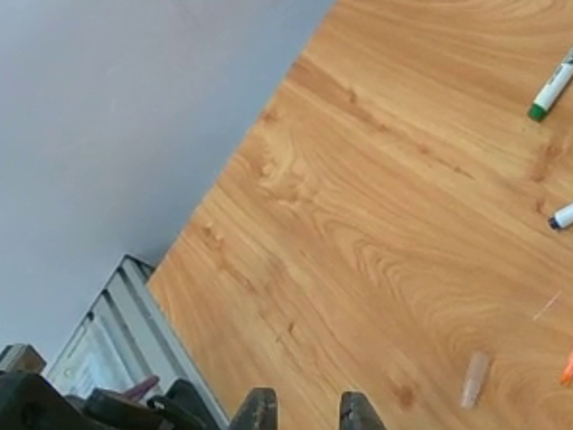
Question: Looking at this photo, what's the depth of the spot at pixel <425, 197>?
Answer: 520 millimeters

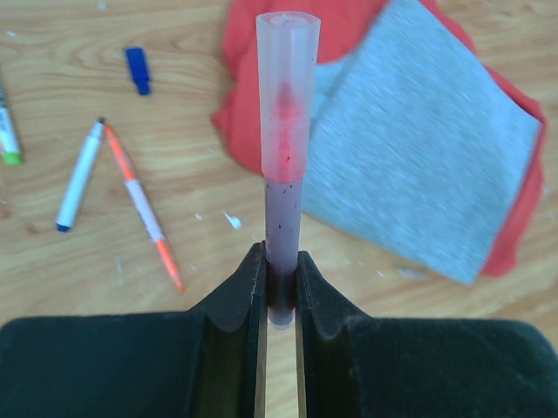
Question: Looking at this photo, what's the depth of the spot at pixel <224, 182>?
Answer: 275 millimeters

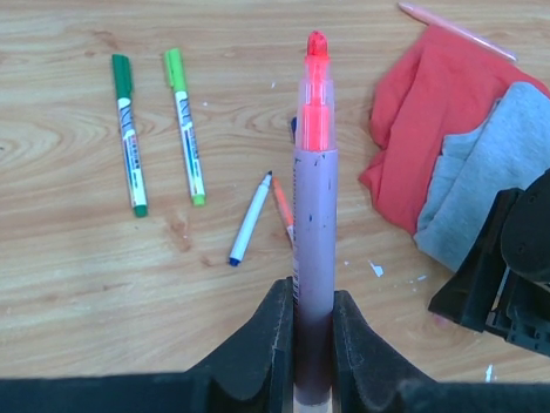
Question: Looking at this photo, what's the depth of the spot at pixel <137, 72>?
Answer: 410 millimeters

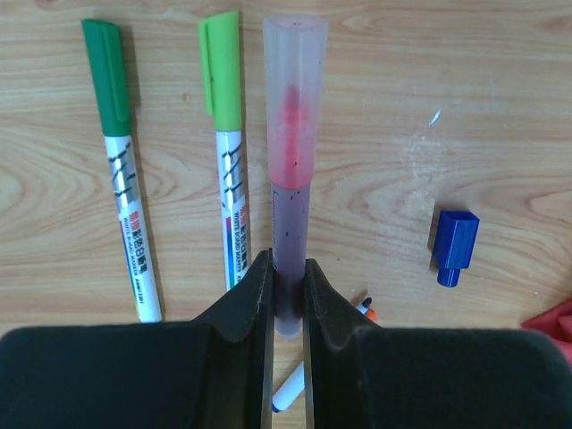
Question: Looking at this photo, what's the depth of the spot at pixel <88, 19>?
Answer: 125 millimeters

